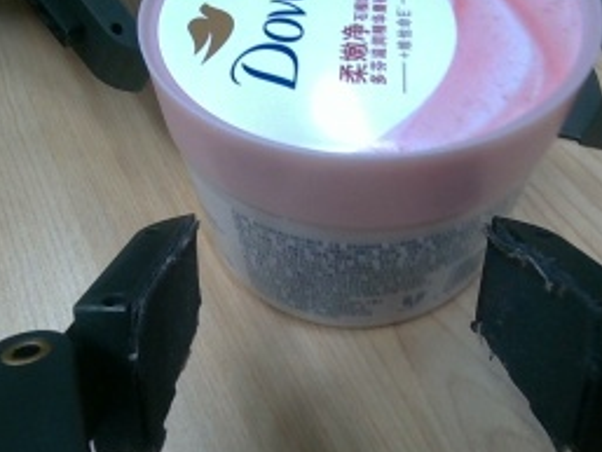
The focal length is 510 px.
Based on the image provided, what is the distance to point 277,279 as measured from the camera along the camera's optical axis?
12.7cm

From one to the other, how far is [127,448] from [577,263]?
7.3 cm

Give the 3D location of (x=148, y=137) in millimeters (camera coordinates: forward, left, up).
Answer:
(188, 56, 33)

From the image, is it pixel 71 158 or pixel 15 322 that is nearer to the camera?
pixel 15 322

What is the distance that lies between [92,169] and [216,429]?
10.3cm

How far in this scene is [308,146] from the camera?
0.087 m

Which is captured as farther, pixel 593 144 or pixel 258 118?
pixel 593 144

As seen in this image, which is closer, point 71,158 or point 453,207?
point 453,207

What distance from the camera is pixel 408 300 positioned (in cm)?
13.0

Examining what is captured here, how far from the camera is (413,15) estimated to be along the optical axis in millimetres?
105

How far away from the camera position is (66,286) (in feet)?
0.503

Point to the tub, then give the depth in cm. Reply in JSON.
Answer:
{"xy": [368, 92], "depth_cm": 9.3}

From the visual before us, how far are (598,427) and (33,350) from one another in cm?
7.9

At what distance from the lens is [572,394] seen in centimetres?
7.5

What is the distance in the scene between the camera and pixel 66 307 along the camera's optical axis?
0.149 m

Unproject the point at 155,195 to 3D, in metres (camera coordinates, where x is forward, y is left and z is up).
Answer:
(0.172, 0.049, 0.010)

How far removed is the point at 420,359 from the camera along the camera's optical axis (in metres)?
0.136

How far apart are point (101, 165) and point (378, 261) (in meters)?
0.117
